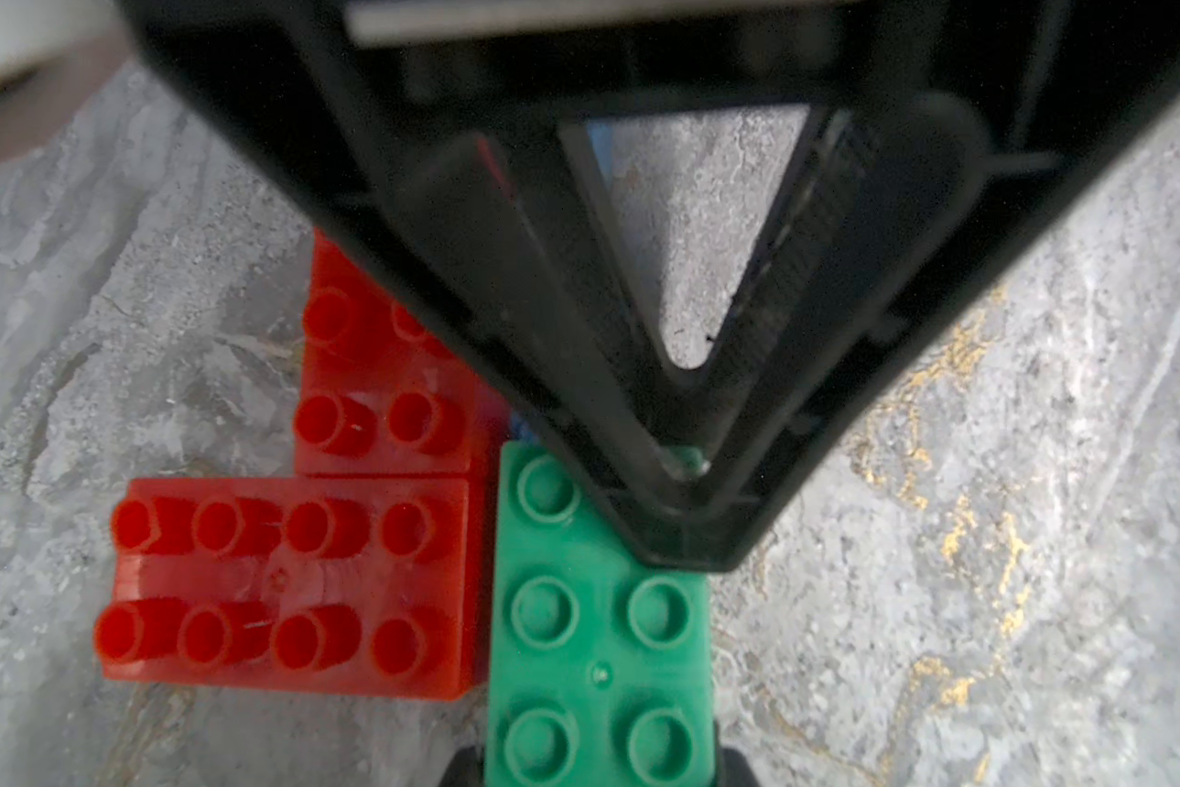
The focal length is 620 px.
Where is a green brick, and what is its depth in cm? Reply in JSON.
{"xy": [598, 737], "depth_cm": 8.4}
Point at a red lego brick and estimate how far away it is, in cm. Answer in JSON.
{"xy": [281, 584], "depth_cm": 10.8}
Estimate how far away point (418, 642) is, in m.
0.099
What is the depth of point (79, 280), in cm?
16.3
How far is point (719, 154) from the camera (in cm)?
13.7
